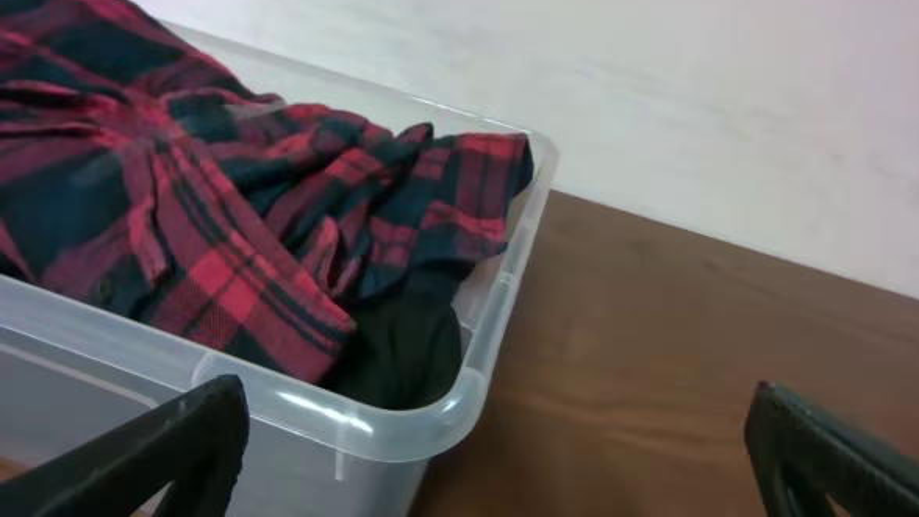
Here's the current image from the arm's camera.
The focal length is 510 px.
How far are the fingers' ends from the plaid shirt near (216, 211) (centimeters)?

Close to 16.3 centimeters.

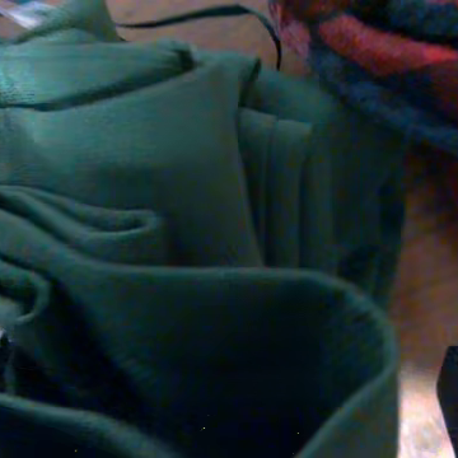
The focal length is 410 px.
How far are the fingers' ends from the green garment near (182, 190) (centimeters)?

Close to 4.5 centimeters.

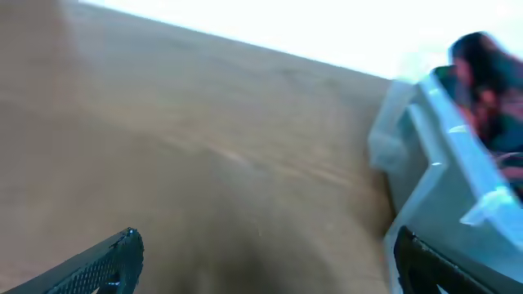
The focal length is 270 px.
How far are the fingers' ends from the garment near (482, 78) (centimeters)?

Close to 25.4 centimeters.

